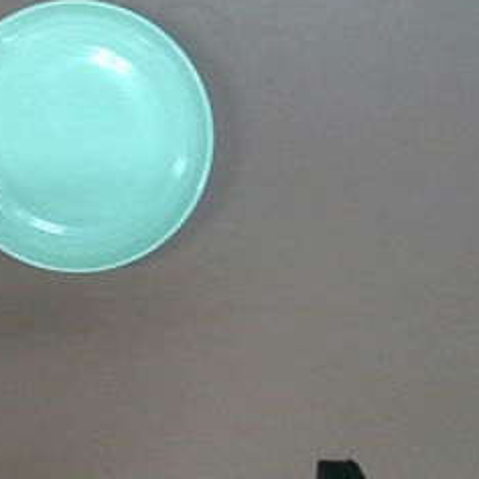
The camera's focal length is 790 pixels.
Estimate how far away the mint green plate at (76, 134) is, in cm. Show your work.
True size: about 19.9 cm
Opposite edges: (76, 1), (76, 272)
Size in pixels = 272 - 1 = 271 px
Depth = focal length * true size / size in pixels = 790 * 19.9 / 271 = 58.0 cm
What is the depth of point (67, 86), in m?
0.585
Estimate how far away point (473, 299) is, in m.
0.607
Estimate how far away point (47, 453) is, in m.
0.634
